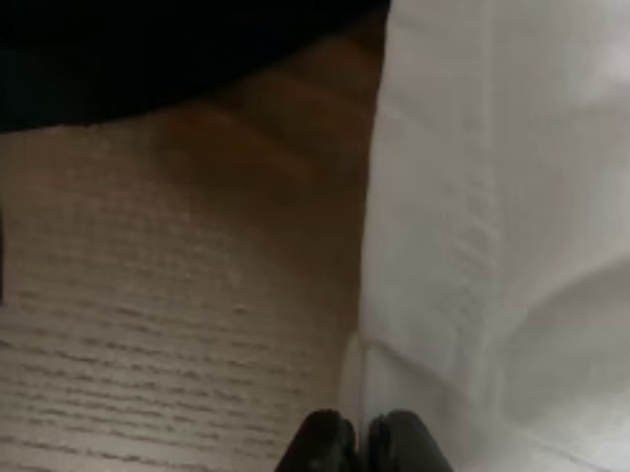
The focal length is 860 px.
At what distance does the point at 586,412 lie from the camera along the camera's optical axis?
0.19 meters

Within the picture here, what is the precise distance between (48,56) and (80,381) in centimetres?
7.4

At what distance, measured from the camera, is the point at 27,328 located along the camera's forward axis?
20.2 cm

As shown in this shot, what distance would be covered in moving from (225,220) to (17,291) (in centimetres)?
4.9

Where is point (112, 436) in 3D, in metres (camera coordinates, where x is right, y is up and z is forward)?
(-0.047, -0.046, 0.207)

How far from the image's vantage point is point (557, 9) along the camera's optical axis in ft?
0.60

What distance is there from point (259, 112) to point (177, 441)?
80mm

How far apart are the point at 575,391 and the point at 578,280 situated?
0.079 feet

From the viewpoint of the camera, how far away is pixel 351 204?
8.10 inches

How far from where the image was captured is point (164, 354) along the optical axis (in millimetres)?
206

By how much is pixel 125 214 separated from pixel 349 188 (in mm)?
53

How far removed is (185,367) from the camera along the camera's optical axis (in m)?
0.21

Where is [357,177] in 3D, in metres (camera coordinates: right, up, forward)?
(0.010, 0.014, 0.205)

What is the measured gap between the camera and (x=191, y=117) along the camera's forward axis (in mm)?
200

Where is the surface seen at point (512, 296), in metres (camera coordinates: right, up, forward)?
(0.043, -0.013, 0.185)

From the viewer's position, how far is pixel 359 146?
20.4cm

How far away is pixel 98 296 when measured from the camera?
0.665 feet

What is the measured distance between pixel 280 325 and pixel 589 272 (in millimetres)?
72
